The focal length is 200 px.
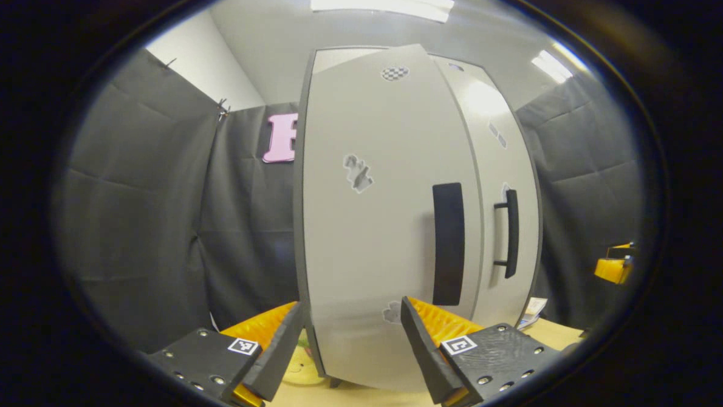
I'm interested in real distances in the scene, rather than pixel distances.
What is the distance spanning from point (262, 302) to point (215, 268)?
0.324m

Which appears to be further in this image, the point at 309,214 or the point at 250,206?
the point at 250,206

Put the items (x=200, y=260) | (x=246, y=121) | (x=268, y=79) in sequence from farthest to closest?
(x=268, y=79)
(x=246, y=121)
(x=200, y=260)

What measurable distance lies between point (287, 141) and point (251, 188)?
1.176 feet

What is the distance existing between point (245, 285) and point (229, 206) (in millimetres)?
488

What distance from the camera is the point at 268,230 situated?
0.896 meters

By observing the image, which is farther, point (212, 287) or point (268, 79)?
point (268, 79)

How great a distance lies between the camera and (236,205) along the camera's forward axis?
0.870 m

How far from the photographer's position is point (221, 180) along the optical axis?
864mm

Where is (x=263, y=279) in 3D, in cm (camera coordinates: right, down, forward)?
(-49.6, 44.5, 83.6)

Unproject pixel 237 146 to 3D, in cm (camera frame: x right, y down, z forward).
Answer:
(-72.0, -39.0, 93.0)

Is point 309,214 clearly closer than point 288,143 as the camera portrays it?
Yes

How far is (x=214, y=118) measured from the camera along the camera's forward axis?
85.8 cm

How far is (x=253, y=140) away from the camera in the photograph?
958 millimetres

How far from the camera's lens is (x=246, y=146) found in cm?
94.3

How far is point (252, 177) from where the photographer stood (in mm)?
923

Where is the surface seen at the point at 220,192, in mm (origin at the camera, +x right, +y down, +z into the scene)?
(-761, -74, 849)

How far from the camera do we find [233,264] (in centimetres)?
79.8

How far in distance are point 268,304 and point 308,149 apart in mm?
945

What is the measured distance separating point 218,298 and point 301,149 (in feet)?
3.333

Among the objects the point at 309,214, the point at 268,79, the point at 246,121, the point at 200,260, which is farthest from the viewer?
the point at 268,79

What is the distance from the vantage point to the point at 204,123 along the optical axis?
77.6 cm

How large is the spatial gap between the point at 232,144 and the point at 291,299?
1.060 metres
